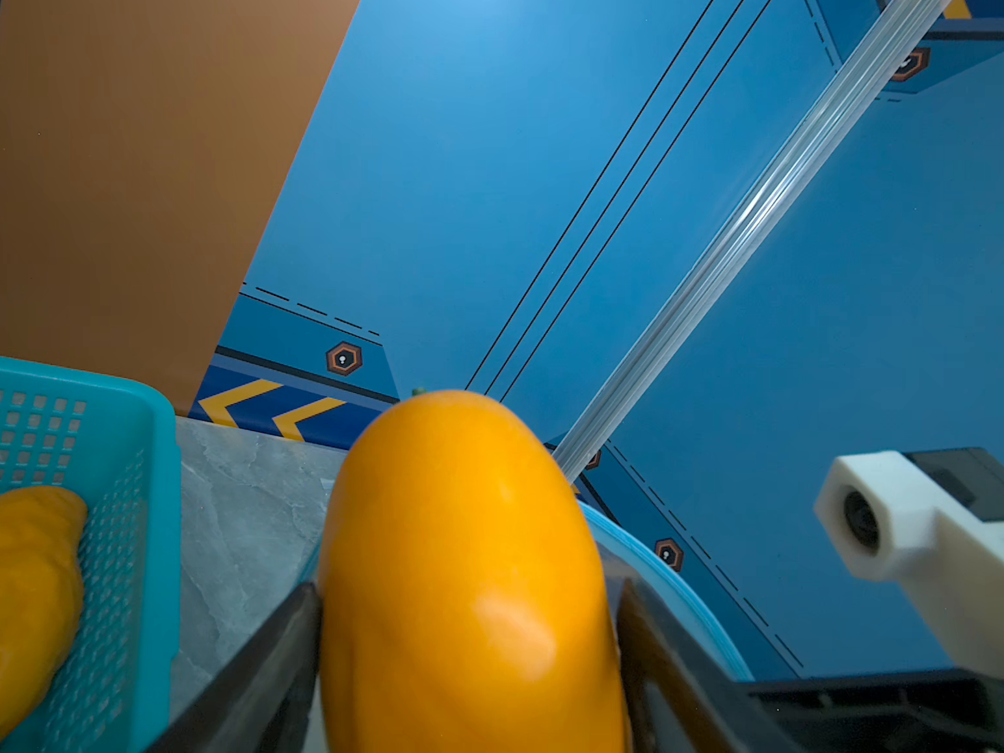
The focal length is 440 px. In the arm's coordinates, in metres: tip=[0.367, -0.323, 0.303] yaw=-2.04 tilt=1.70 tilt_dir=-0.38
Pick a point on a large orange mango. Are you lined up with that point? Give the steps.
Large orange mango: pixel (470, 657)
Spot straight below the gripper: (473, 602)
Gap right in the picture ≈ -0.007 m
Gap up in the picture ≈ -0.022 m
Picture right, in the arm's axes = (cos(yaw), sin(yaw)) = (cos(-2.04), sin(-2.04)) = (-0.452, -0.892)
Picture up, in the arm's axes = (-sin(yaw), cos(yaw)) = (0.892, -0.452)
Move = gap right · picture right + gap up · picture up = -0.007 · (-0.452, -0.892) + (-0.022) · (0.892, -0.452) = (-0.016, 0.016) m
New position = tip + move = (0.367, -0.323) + (-0.016, 0.016) = (0.351, -0.307) m
Length of the move = √((-0.016)² + 0.016²) = 0.023 m
Lined up (within 0.02 m)? 0.023 ≥ 0.02, so no
